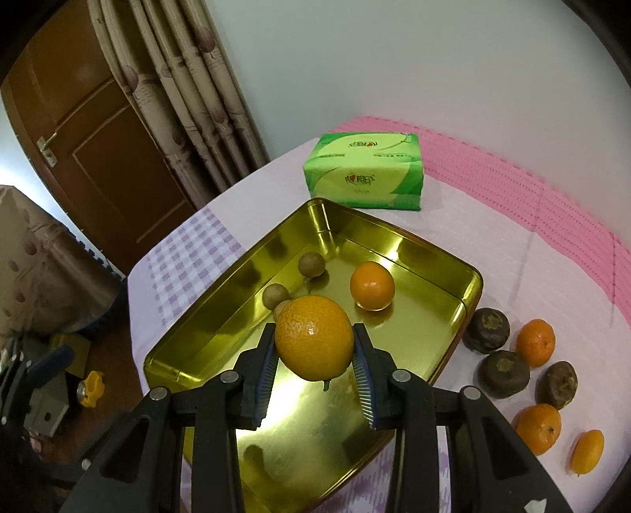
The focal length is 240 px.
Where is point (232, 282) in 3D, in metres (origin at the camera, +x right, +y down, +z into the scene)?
(-0.076, 0.014, 0.215)

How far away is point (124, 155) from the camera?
2.462 feet

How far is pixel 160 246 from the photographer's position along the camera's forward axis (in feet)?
1.143

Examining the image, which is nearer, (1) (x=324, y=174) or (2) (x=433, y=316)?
(2) (x=433, y=316)

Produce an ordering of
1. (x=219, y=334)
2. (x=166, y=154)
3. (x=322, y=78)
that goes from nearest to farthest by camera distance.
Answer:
(x=219, y=334) < (x=322, y=78) < (x=166, y=154)

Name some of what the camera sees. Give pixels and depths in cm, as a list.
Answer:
- orange (314,337): 9.8 cm
- gold tray (471,287): 15.9 cm

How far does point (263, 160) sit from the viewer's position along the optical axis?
3.524ft

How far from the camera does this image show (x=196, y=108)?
0.745m

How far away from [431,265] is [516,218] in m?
0.162

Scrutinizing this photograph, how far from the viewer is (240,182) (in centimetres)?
39.2

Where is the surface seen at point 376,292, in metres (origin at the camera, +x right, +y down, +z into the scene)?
(0.048, 0.019, 0.184)

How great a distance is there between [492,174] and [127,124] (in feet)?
4.046

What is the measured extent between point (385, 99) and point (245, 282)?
45.6 centimetres

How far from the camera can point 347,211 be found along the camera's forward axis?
0.221 metres

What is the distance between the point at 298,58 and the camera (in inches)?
18.55

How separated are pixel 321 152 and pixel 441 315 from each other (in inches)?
8.55

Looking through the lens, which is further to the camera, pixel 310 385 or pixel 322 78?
pixel 322 78

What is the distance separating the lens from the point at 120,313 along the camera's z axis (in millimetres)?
996
